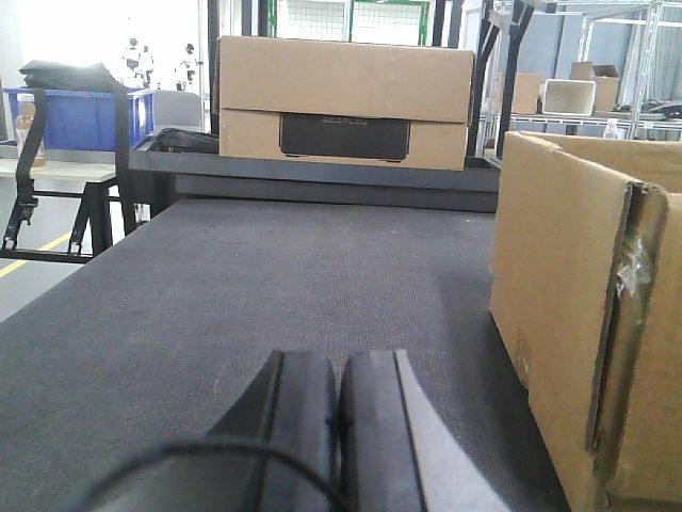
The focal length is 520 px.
### Pick the nearer of the surface at [262, 225] and the surface at [33, 69].
the surface at [262, 225]

### Say the depth of the surface at [573, 187]. Roughly is fine.
around 310 mm

### Estimate depth: the surface at [471, 219]. Roughly is fine.
around 914 mm

### Does the surface at [383, 163] lie farther from the camera than the surface at [306, 284]?
yep

### Depth reading at the surface at [356, 485]? Roughly is fine.
around 67 mm

